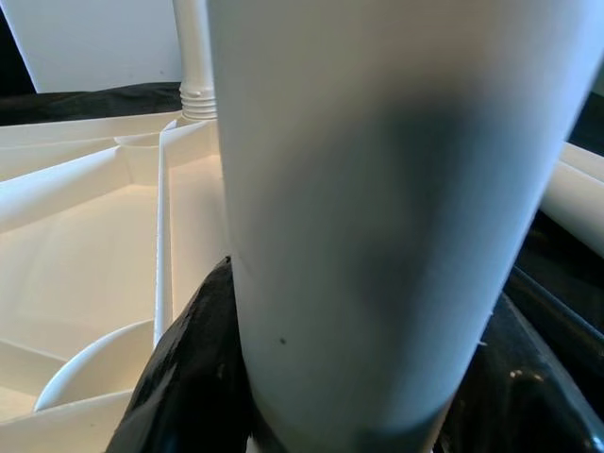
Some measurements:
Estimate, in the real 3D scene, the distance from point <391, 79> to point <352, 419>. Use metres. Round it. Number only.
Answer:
0.05
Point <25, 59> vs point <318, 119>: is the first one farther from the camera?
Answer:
Yes.
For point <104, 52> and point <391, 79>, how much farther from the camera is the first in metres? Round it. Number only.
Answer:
0.51
